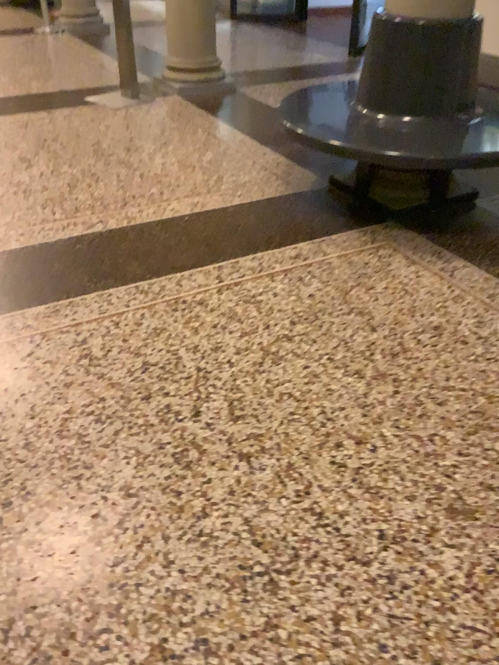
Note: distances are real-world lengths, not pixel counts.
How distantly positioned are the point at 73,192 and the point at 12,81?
90.6 inches

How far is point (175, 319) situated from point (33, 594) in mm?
1109

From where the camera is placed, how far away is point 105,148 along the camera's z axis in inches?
149

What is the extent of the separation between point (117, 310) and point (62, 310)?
203 mm

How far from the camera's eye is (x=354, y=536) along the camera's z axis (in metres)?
1.49

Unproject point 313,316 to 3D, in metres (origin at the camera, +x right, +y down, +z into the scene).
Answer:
(0.24, -0.06, 2.28)

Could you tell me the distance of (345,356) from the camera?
6.80 feet

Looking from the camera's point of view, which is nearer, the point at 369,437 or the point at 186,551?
the point at 186,551

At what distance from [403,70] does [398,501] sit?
2026 mm

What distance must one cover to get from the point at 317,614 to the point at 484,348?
3.85 ft

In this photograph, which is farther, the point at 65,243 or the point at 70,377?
the point at 65,243

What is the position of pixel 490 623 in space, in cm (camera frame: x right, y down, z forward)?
(51, 62, 131)

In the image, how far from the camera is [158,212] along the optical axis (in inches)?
118

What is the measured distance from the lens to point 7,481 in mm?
1621

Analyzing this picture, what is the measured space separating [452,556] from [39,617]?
936 millimetres

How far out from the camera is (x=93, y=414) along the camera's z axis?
183 cm

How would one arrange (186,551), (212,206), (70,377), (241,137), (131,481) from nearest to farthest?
1. (186,551)
2. (131,481)
3. (70,377)
4. (212,206)
5. (241,137)

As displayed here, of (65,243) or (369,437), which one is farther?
(65,243)

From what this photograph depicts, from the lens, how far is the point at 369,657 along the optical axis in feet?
4.09

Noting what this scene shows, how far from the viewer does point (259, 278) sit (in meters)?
2.50

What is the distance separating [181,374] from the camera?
6.55 feet

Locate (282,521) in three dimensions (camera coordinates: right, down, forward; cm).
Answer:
(8, 47, 152)

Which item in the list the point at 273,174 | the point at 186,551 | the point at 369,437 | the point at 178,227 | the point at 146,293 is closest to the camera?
the point at 186,551
